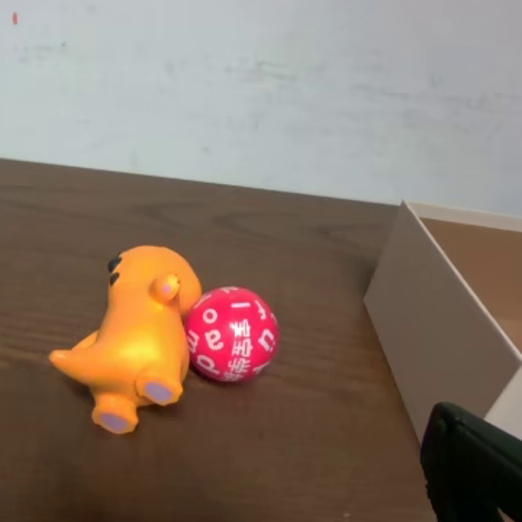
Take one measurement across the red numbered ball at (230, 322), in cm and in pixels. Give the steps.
Actual span: about 6.0 cm
Edge pixels: (225, 287), (240, 380)
Apparent span = sqrt((240 - 225)^2 + (380 - 287)^2) = 94 px
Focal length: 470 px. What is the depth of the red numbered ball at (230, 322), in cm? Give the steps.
Distance = focal length * actual span / apparent span = 470 * 6.0 / 94 = 30.0 cm
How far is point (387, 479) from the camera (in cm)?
27.7
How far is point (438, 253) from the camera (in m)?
0.312
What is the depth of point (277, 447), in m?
0.287
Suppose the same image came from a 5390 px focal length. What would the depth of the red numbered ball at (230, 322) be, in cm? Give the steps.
Distance = focal length * actual span / apparent span = 5390 * 6.0 / 94 = 344.0 cm
